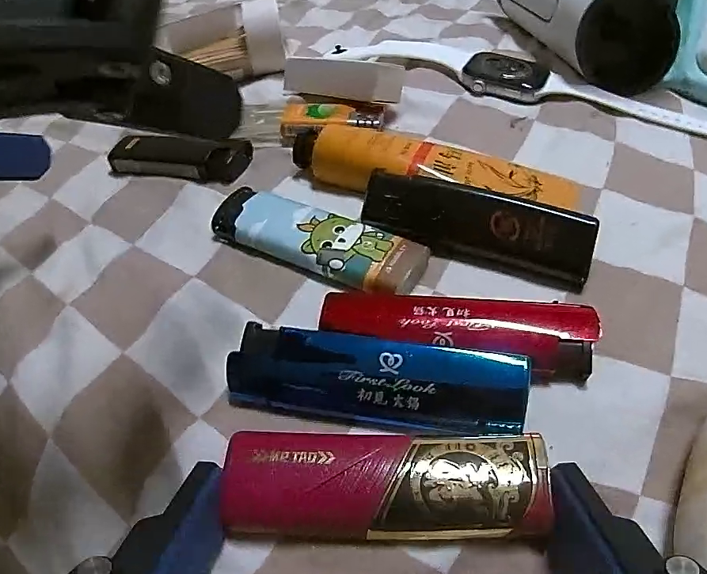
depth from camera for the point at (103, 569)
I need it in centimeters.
It's roughly 7 centimeters from the lens.

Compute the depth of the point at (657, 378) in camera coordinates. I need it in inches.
It's 5 inches away.

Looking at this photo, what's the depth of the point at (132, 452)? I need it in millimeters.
Estimated at 122 millimeters.

